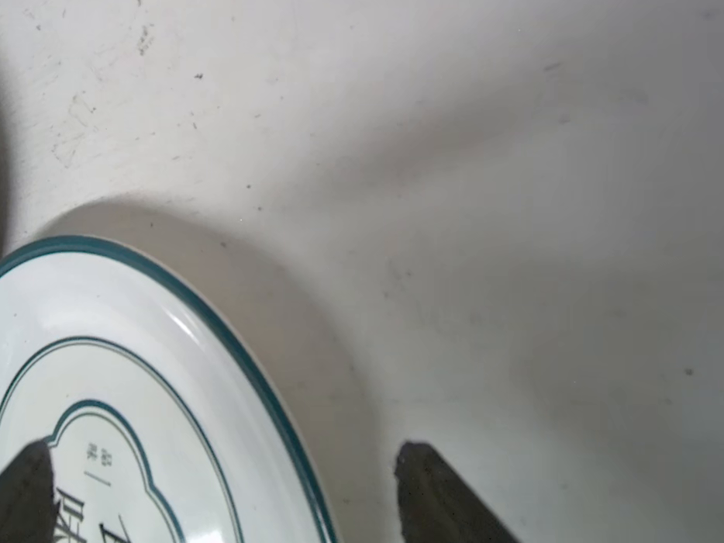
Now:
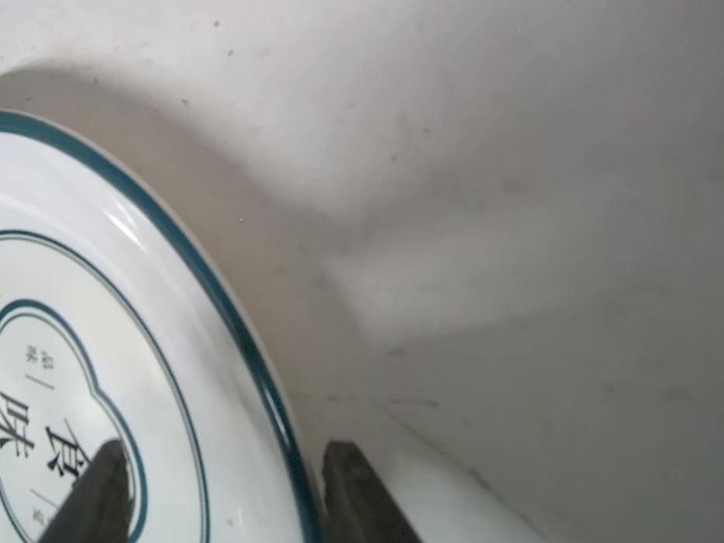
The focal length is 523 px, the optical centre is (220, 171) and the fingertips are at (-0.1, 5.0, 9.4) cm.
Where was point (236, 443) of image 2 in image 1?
[279, 538]
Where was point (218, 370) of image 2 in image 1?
[266, 466]
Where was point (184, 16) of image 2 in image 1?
[224, 179]
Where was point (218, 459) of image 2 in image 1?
out of view
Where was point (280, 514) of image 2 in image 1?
out of view
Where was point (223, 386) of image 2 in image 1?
[270, 482]
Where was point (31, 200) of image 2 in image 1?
[103, 310]
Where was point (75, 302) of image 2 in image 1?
[135, 402]
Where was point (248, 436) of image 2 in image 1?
[291, 531]
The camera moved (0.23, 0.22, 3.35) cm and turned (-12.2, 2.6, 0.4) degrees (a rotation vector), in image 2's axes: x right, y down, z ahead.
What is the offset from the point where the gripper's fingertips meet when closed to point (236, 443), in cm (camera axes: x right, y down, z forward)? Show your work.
Same point in image 1: (279, 538)
Lens distortion: small, but non-square pixels can throw off triangulation
Depth ≈ 11.2 cm
Right of the camera ≈ 0.3 cm
Down from the camera ≈ 5.5 cm
From the fingertips = (right, down, depth) - fingertips = (0.3, 5.5, 11.2) - (-0.1, 5.0, 9.4) = (0.4, 0.5, 1.8) cm
Between the fingers? maybe
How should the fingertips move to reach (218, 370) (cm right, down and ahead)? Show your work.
Same point in image 1: (266, 466)
Lens distortion: small, but non-square pixels can throw off triangulation
Depth ≈ 11.1 cm
Right of the camera ≈ 0.0 cm
Down from the camera ≈ 4.0 cm
From the fingertips = (right, down, depth) - fingertips = (0.0, 4.0, 11.1) - (-0.1, 5.0, 9.4) = (0.1, -1.0, 1.7) cm
Between the fingers? no
